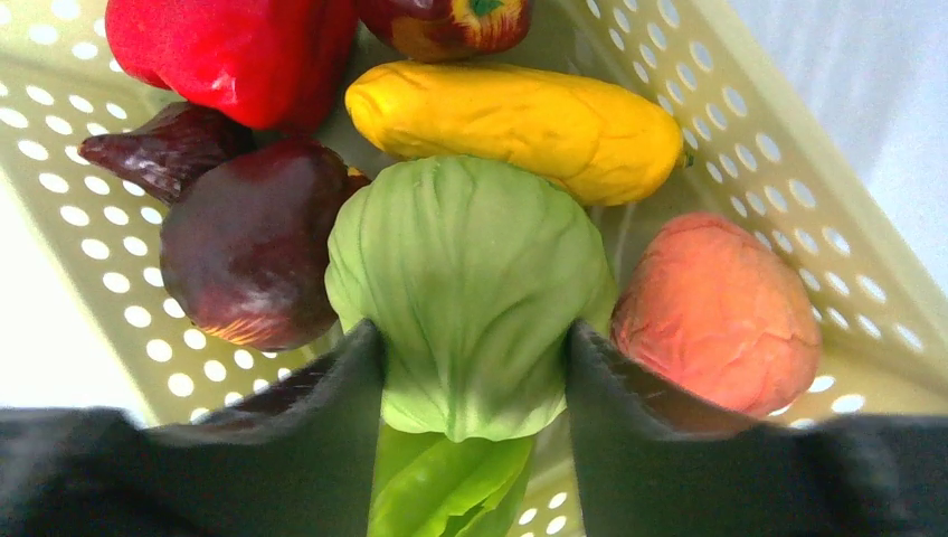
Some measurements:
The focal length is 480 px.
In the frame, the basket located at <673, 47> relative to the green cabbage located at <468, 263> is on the right.
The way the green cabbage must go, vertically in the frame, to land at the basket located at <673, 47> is up.
